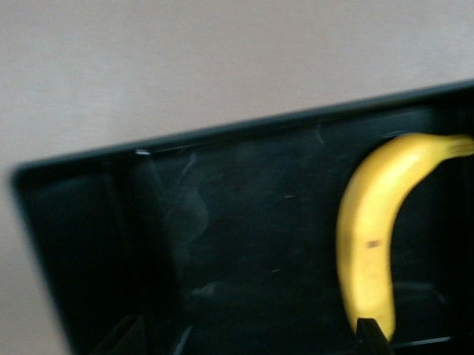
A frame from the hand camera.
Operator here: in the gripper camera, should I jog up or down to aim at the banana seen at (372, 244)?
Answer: Up
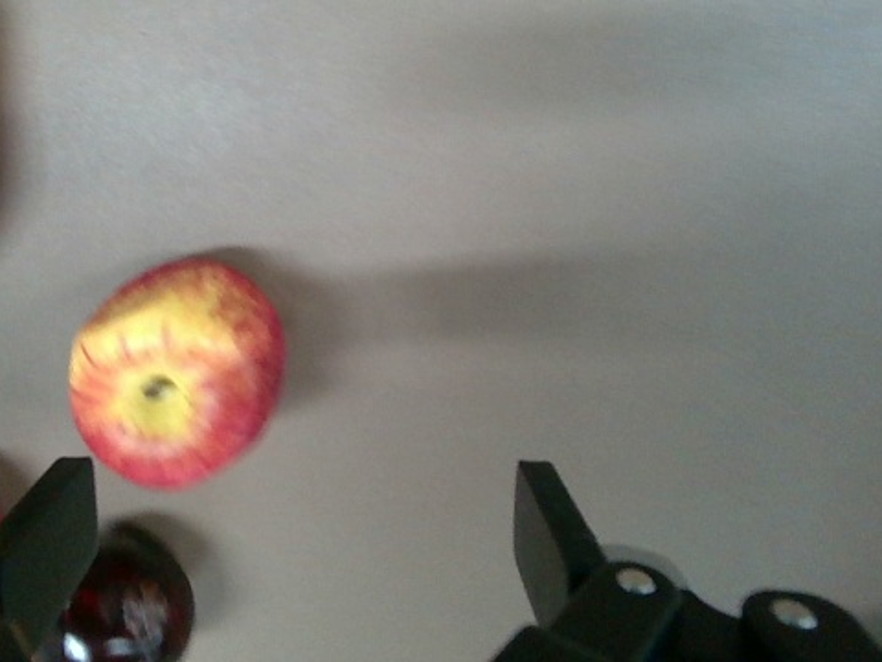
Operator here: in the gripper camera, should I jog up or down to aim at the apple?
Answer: Up
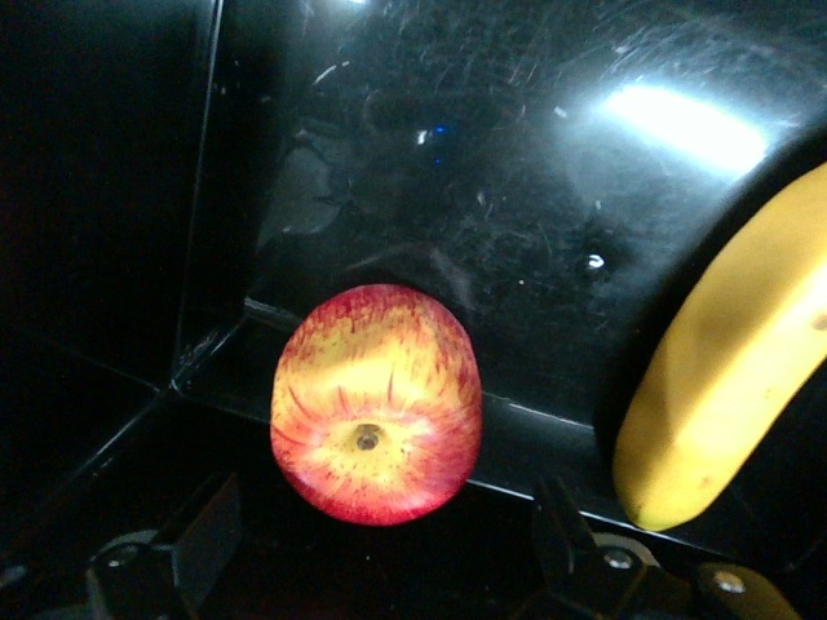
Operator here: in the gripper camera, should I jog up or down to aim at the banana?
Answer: Up
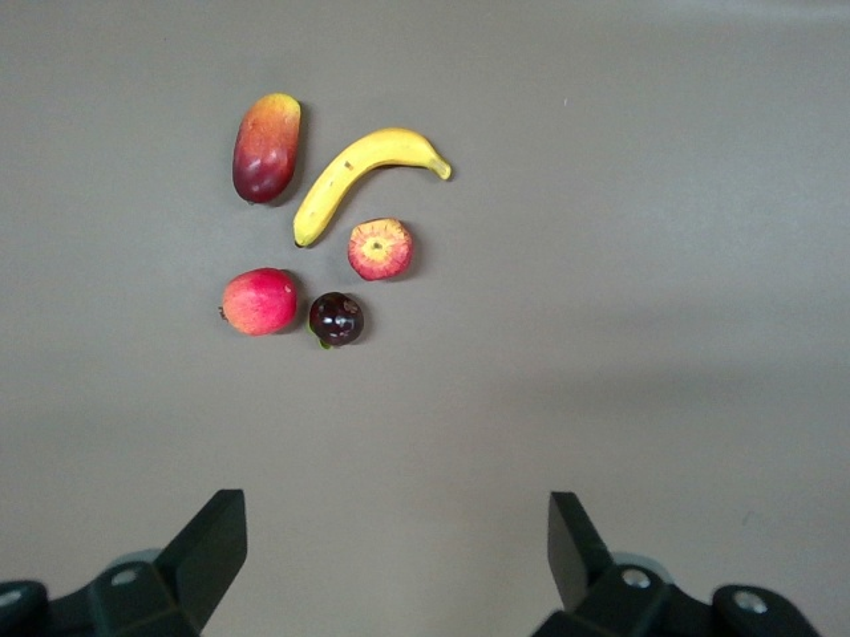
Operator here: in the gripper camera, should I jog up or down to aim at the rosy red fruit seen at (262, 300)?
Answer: Up
